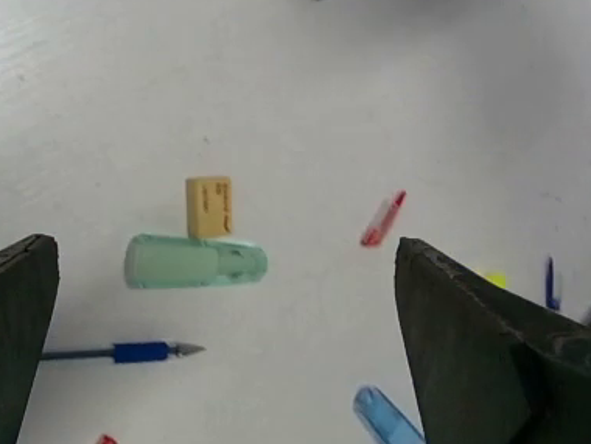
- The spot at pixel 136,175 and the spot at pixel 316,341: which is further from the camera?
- The spot at pixel 316,341 is deeper.
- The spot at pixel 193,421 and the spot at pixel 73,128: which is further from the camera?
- The spot at pixel 193,421 is deeper.
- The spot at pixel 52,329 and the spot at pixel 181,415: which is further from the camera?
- The spot at pixel 181,415 is deeper.
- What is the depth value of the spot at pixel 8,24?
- 26.4 centimetres.
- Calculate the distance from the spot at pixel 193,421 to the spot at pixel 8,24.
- About 23.1 centimetres.
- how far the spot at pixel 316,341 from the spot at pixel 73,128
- Close to 20.6 centimetres.
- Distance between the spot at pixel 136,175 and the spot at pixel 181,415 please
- I get 13.7 centimetres.
